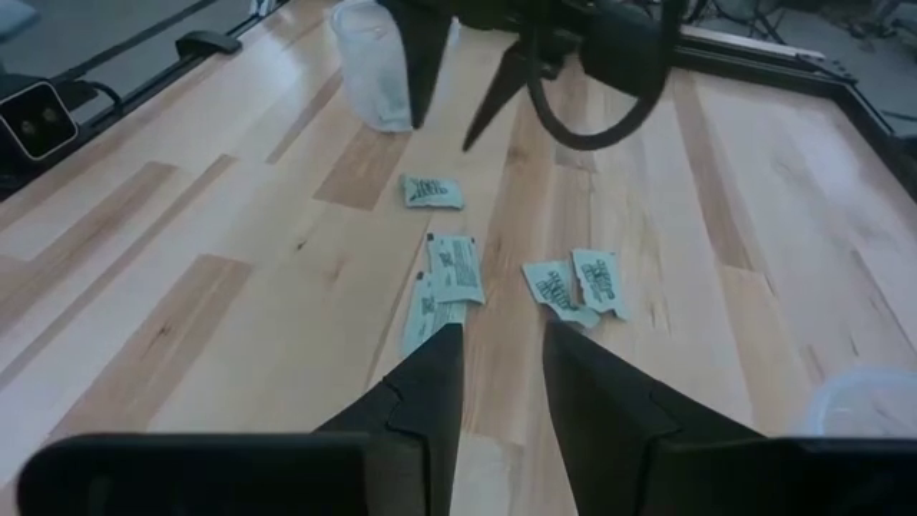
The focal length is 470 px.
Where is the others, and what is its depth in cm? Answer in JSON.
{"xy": [429, 189], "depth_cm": 36.5}
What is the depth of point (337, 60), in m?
0.50
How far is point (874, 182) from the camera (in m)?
0.47
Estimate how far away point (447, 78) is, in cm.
50.7
